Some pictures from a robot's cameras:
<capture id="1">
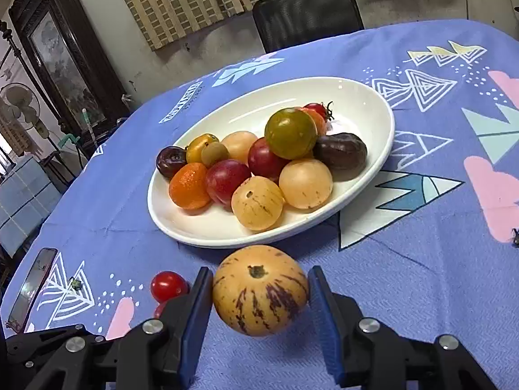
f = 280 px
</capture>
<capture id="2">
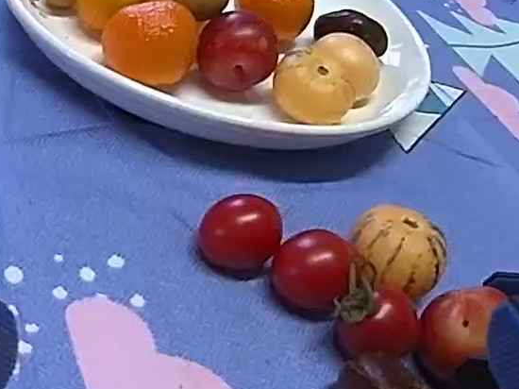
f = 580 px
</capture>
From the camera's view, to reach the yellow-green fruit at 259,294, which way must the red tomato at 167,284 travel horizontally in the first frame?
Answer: right
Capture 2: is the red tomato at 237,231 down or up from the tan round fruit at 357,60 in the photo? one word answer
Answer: down
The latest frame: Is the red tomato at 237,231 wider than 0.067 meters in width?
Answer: no
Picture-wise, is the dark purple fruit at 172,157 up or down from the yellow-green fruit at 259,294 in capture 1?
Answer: up
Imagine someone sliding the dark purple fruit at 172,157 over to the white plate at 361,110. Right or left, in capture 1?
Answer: right
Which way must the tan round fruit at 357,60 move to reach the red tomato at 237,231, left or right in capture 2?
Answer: left
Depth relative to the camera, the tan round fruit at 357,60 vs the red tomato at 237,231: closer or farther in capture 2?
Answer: farther
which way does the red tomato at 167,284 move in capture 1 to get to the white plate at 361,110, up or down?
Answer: up
